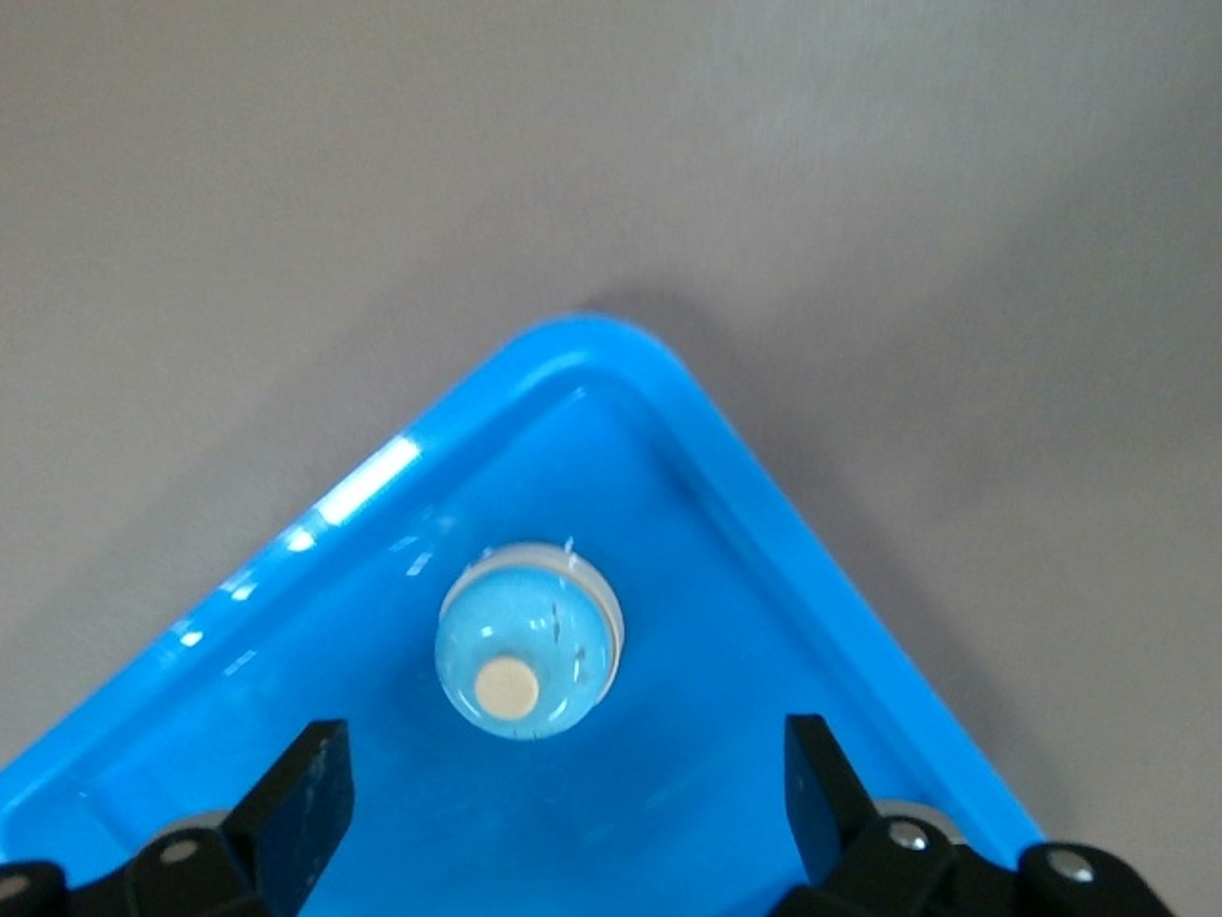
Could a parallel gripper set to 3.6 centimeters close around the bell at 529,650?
No
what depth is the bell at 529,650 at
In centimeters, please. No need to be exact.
About 23 centimeters.
